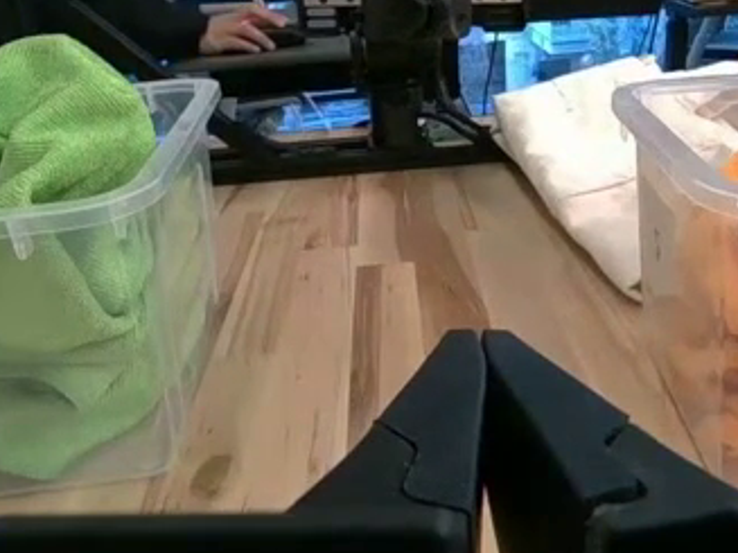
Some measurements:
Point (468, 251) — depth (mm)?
Maybe 566mm.
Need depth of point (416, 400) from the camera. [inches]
The camera is 3.2in from point (416, 400).
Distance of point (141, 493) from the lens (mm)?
I'd estimate 363mm.
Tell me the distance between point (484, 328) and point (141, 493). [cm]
Best guess: 21.9cm.
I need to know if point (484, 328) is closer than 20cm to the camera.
No.
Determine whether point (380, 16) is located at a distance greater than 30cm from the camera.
Yes.
